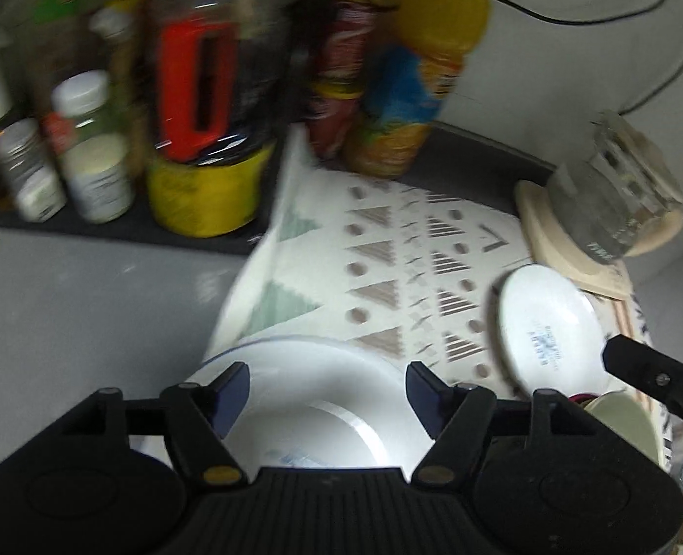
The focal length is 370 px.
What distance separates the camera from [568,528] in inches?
1.58

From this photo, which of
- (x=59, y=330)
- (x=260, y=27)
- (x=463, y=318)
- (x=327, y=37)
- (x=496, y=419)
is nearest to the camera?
(x=496, y=419)

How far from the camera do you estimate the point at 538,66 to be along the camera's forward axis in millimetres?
346

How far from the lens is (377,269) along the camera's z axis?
0.337m

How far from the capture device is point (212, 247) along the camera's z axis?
0.949 ft

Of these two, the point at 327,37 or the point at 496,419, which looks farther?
the point at 327,37

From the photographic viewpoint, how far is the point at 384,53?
0.292 meters

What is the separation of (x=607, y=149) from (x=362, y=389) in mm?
363

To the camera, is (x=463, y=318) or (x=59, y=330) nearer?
(x=59, y=330)

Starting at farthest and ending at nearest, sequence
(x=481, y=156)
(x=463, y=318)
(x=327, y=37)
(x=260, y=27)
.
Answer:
(x=481, y=156), (x=463, y=318), (x=327, y=37), (x=260, y=27)

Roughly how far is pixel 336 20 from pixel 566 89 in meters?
0.323

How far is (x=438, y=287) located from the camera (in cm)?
34.8

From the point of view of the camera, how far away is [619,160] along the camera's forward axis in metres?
0.295

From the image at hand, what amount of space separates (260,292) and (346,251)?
101mm

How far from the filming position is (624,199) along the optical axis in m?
0.308

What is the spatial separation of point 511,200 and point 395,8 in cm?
29.9

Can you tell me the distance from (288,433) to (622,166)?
0.415m

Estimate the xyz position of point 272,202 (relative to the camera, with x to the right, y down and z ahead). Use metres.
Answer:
(-0.051, -0.056, 0.267)

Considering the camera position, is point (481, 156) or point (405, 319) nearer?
point (405, 319)

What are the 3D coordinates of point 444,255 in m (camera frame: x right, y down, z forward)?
(0.108, -0.024, 0.373)

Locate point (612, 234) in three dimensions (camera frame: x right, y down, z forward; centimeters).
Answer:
(31.4, -5.2, 33.7)

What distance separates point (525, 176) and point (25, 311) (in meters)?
0.621

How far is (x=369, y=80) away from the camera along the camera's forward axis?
1.053 ft
